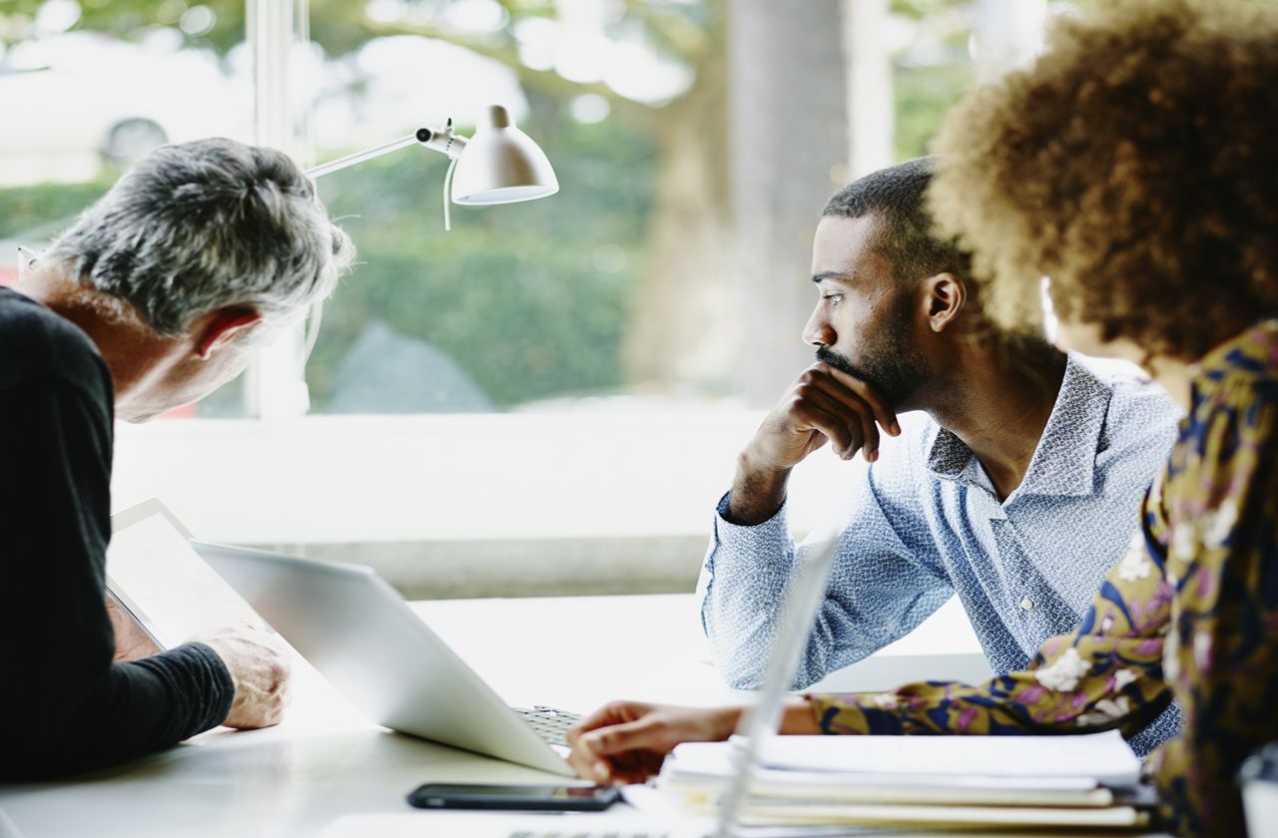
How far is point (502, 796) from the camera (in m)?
2.197
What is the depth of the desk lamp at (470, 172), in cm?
296.5
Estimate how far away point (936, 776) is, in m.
2.114
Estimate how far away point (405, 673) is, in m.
2.296
